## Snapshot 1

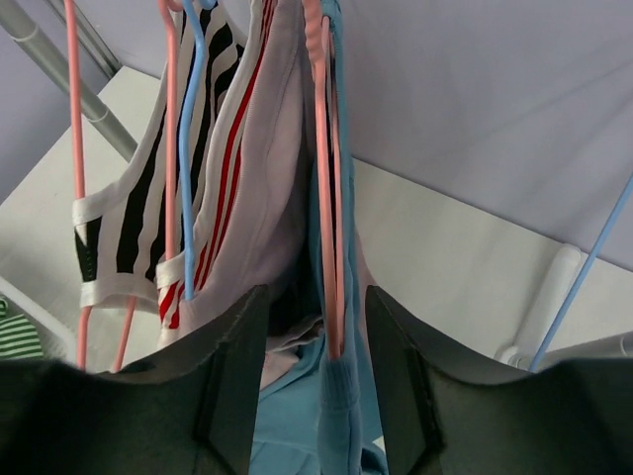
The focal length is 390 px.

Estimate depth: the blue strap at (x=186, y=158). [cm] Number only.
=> 15.6
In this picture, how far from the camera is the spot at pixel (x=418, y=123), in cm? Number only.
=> 49.0
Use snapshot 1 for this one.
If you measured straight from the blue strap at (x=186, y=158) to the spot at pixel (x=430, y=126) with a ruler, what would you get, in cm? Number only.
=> 39.6
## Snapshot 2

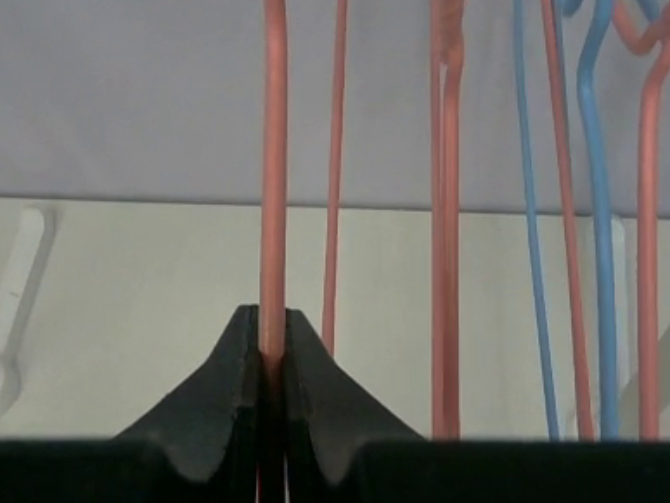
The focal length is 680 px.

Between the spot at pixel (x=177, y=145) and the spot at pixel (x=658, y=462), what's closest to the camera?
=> spot at pixel (x=658, y=462)
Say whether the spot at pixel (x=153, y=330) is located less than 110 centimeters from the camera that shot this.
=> Yes.
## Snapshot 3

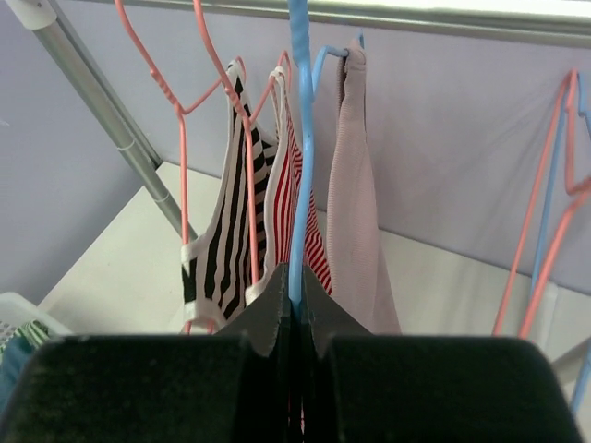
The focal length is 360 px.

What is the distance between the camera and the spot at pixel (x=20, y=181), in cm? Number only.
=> 66.6
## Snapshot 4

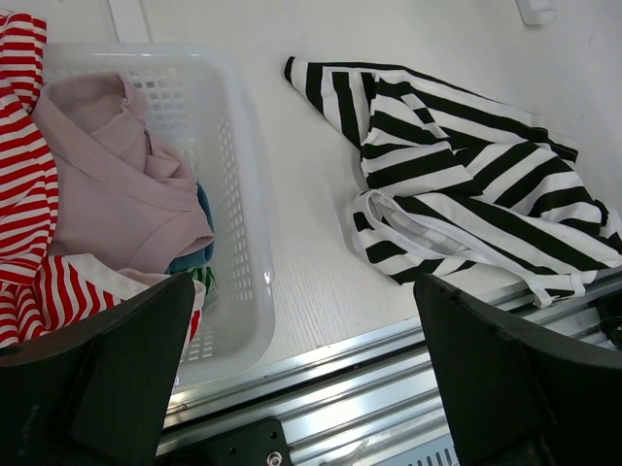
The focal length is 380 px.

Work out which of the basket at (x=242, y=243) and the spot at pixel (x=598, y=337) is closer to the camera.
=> basket at (x=242, y=243)
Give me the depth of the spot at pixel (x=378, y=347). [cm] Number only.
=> 40.7
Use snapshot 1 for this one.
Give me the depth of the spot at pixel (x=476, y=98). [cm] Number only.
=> 41.1
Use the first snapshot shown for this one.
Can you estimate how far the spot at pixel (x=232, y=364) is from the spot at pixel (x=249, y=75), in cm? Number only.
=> 22.7
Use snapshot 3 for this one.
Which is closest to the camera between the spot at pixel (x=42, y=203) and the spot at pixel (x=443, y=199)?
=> spot at pixel (x=443, y=199)
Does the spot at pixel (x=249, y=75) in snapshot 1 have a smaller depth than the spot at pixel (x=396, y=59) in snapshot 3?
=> Yes.
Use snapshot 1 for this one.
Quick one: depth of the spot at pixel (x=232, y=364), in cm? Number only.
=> 8.9
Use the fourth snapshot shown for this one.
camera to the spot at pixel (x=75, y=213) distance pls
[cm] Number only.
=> 25.4
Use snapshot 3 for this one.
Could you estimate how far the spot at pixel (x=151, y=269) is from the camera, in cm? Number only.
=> 73.1
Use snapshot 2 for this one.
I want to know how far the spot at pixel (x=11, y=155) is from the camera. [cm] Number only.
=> 64.0
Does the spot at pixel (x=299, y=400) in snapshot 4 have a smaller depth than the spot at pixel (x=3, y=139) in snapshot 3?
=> Yes.
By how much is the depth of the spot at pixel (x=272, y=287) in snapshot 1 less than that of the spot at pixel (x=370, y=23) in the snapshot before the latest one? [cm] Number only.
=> 11.3
